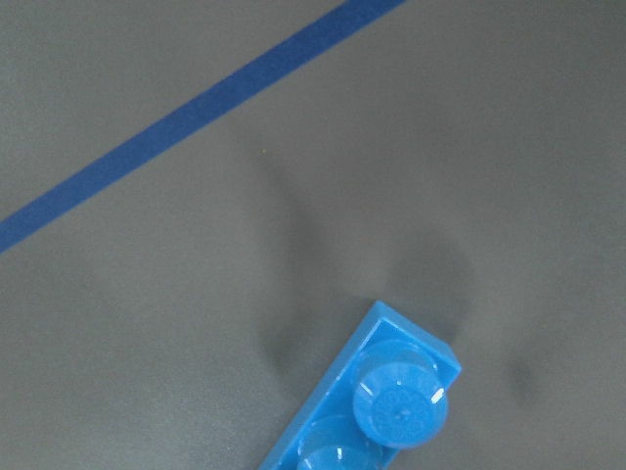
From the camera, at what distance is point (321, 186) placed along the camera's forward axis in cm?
16.1

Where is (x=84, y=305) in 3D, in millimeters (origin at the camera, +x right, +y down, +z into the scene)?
(-89, 26, 177)

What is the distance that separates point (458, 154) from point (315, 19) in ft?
0.216

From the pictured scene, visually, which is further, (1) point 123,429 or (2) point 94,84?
(1) point 123,429

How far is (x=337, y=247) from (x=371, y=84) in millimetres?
57

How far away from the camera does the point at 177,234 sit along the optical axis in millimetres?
169

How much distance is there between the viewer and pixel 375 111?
15.5 centimetres

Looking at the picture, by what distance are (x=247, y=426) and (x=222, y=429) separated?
0.010 meters

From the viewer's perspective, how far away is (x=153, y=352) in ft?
0.583

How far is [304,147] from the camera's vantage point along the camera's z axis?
0.159 metres

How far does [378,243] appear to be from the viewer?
16.3 centimetres

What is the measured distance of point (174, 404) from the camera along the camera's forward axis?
181 mm

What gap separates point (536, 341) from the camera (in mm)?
164

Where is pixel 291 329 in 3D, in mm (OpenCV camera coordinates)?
(-8, 34, 171)

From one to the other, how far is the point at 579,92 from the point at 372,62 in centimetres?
6.9

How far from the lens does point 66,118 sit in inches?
6.45

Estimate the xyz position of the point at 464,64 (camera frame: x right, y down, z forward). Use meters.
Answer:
(0.050, -0.057, 0.150)

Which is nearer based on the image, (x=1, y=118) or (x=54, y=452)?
(x=1, y=118)

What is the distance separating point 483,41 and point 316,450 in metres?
0.142

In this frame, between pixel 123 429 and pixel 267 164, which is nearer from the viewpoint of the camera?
pixel 267 164

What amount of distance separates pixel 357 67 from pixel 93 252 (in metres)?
0.119
